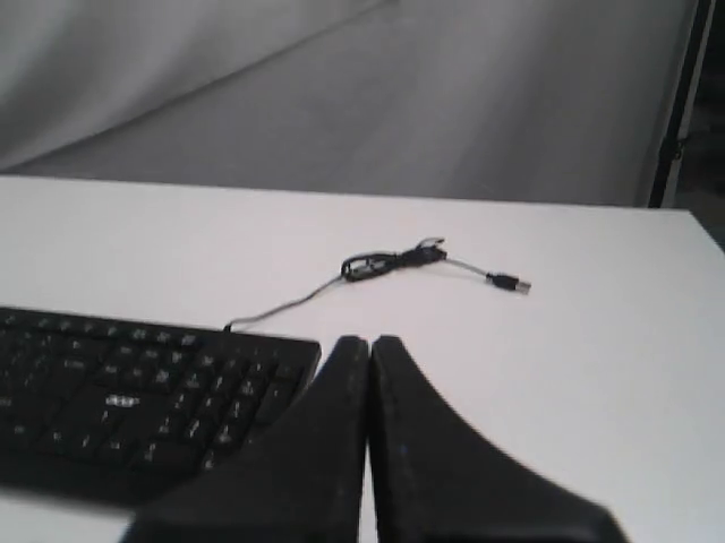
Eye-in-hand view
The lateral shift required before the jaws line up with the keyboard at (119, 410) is fifteen centimetres to the left.
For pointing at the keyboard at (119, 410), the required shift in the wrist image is down.
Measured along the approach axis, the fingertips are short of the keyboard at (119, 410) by twenty centimetres.
